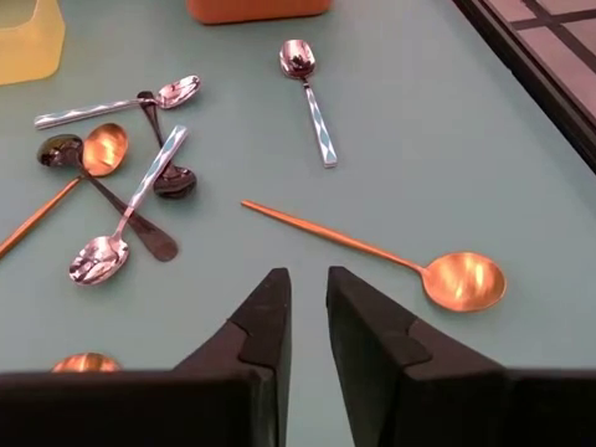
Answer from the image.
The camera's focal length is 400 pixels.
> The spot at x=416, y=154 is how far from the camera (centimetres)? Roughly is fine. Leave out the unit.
38
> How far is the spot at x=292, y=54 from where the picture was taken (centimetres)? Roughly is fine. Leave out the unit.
44
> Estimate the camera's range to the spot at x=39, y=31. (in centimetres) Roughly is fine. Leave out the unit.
40
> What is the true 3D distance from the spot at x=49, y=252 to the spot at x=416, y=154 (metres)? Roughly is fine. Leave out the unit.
0.33
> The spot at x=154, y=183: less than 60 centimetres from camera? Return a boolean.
True
